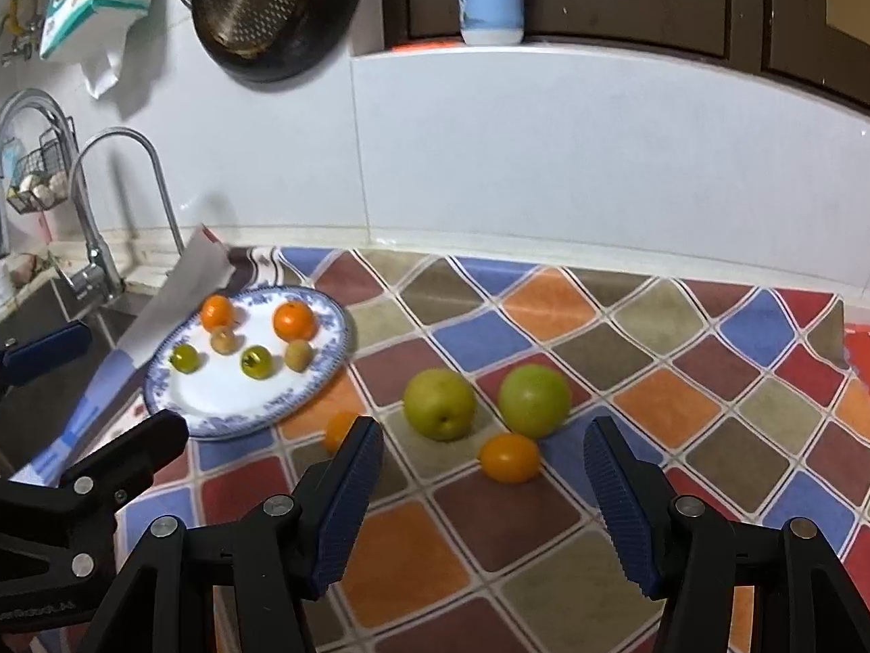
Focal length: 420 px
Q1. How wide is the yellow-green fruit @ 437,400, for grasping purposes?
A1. 0.048m

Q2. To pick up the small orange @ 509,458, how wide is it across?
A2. 0.038m

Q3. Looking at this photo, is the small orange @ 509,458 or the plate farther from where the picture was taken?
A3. the plate

